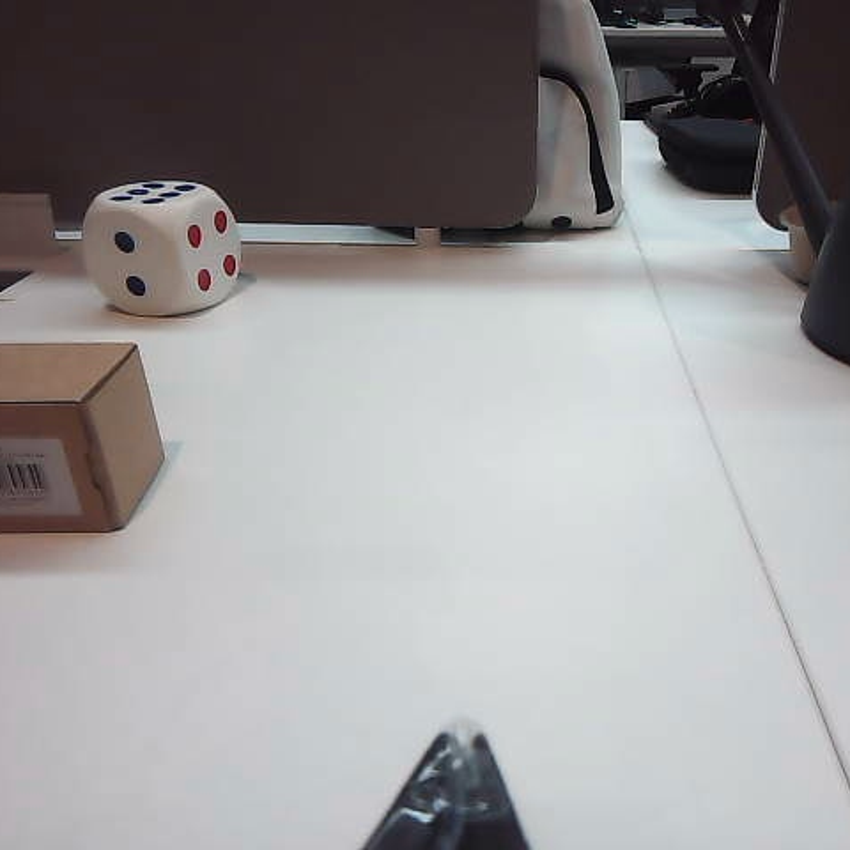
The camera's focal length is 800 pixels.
With 0.6 m more along my pointing direction, would I still be short of the rectangular box at (59, 434)?
No
Is the rectangular box at (59, 434) to the gripper's left or to its right?
Left
